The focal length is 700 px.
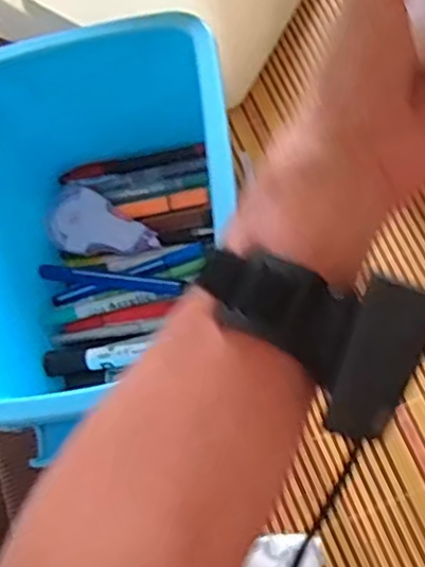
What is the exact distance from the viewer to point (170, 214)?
57.4 centimetres

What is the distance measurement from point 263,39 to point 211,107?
0.22 m

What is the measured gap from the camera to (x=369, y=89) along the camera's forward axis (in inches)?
11.89

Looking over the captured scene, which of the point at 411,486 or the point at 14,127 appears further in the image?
the point at 14,127

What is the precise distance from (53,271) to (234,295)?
0.32 metres

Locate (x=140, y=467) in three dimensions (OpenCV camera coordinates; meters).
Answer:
(-0.027, 0.070, 0.271)

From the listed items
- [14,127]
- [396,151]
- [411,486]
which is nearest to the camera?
[396,151]

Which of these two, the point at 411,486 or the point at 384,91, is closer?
the point at 384,91

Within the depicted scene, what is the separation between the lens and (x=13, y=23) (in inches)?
26.48

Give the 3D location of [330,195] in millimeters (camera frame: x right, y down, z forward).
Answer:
(52, -39, 302)

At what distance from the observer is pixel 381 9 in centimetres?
29.1

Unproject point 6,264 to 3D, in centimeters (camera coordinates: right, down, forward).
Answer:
(-15.0, -1.5, 53.5)

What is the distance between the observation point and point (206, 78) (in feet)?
1.52

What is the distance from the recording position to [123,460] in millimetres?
271

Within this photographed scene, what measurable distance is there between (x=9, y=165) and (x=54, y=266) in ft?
0.28

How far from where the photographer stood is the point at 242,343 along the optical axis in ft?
0.94

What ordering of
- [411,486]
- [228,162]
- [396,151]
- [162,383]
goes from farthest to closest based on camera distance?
[411,486]
[228,162]
[396,151]
[162,383]

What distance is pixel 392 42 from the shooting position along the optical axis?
30.2 centimetres

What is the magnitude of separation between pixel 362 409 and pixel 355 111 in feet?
0.42

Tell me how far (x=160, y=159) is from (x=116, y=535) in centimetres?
39.5

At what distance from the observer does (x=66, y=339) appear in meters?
0.56

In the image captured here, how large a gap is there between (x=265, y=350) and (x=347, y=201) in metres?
0.08
